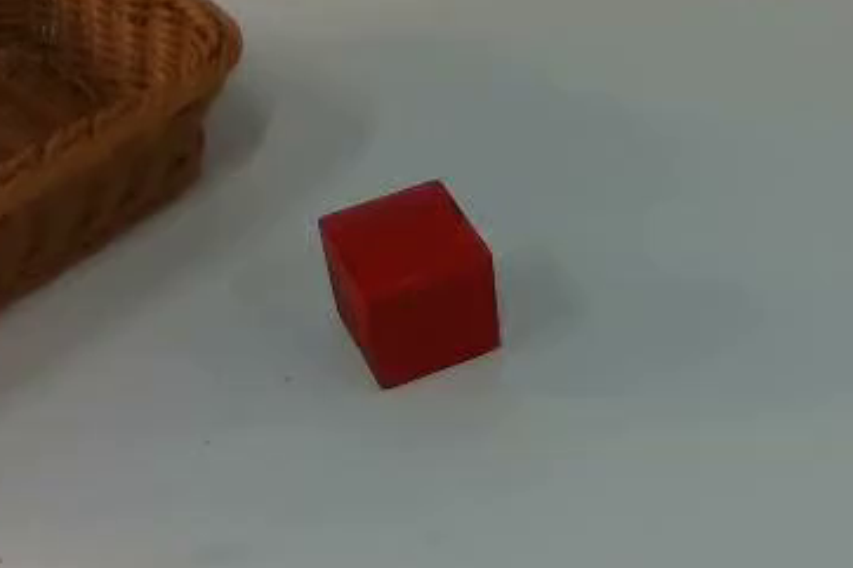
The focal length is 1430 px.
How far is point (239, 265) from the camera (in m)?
0.584
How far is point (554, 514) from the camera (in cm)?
49.6
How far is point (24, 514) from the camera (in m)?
0.503
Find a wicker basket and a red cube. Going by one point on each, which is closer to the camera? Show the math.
Wicker basket: pixel (36, 76), depth ≈ 65.2 cm
Red cube: pixel (408, 262), depth ≈ 50.9 cm
Depths: 50.9 < 65.2
Closer to the camera: red cube
